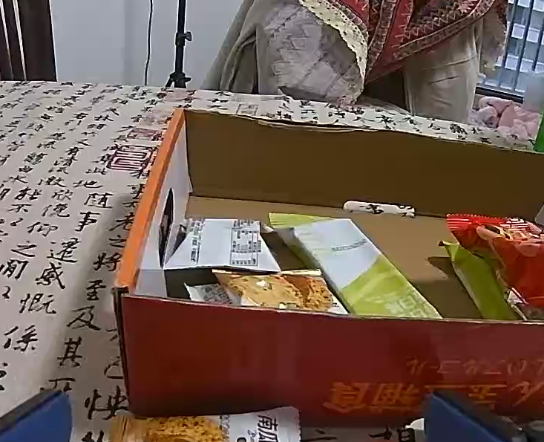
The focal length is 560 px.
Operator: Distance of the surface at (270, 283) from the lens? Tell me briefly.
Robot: About 289 mm.
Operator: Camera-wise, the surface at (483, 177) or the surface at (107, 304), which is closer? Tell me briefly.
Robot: That would be the surface at (107, 304).
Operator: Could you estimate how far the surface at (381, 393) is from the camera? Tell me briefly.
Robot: The camera is 232 mm from the surface at (381, 393).
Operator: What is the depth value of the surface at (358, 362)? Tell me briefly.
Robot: The surface at (358, 362) sits about 221 mm away.
